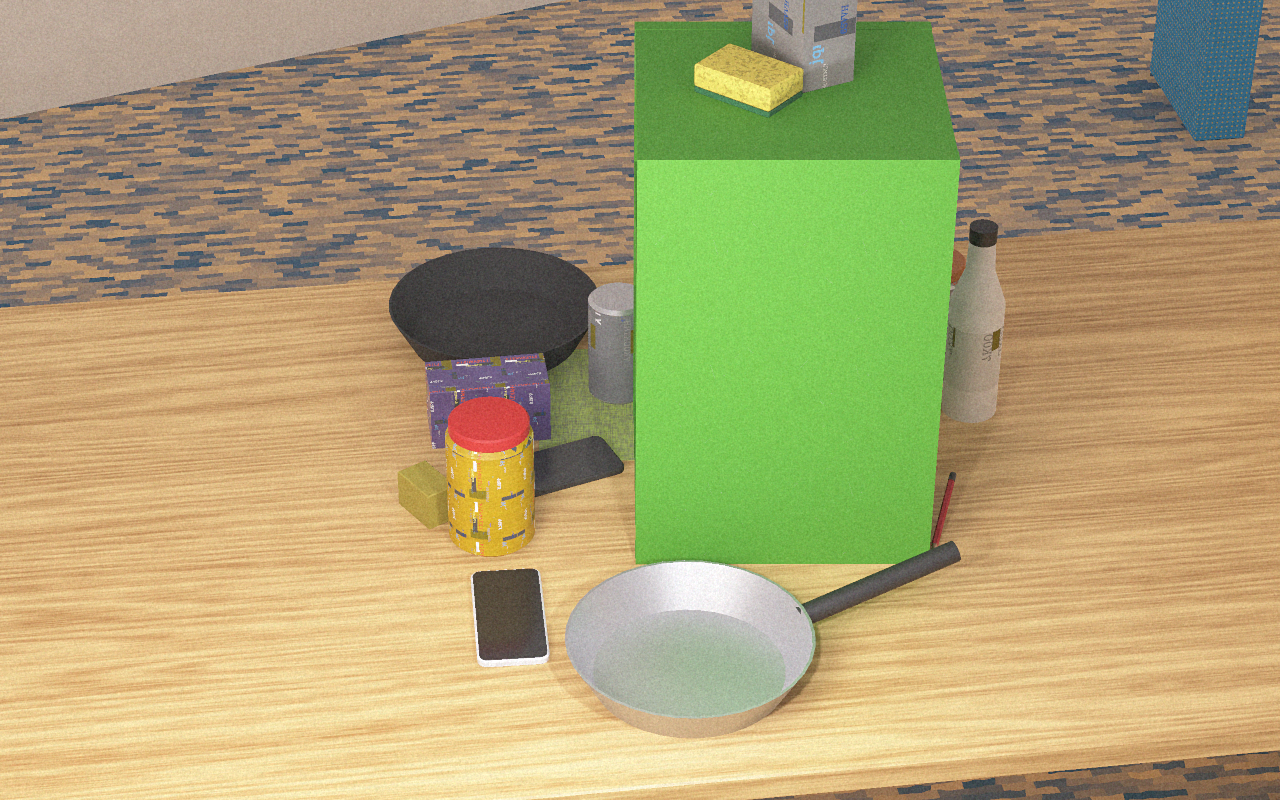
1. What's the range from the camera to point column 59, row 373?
311 centimetres
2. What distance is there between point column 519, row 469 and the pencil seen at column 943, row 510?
45 centimetres
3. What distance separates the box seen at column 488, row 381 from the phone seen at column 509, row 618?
33 centimetres
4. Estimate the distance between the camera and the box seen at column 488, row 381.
297 centimetres
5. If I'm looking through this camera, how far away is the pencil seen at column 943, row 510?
290 centimetres
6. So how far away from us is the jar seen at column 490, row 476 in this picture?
277 centimetres
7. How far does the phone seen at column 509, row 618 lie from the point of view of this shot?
274 centimetres
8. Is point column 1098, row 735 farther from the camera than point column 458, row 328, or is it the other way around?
point column 458, row 328
